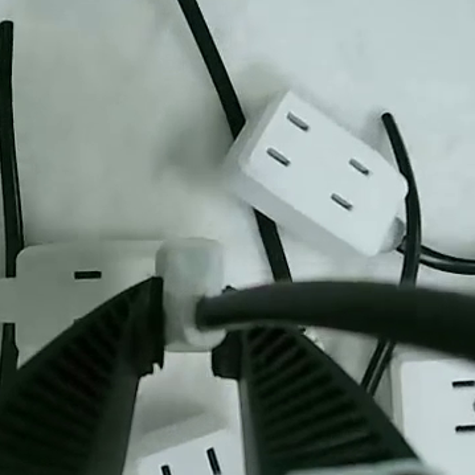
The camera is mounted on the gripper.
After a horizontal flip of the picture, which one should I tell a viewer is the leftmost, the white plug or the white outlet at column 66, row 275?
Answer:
the white plug
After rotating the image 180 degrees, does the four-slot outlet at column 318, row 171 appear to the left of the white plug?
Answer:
yes
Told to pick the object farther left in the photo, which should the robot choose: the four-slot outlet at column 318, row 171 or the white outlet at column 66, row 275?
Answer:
the white outlet
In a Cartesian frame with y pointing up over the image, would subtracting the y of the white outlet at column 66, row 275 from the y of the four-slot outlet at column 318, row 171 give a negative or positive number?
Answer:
positive
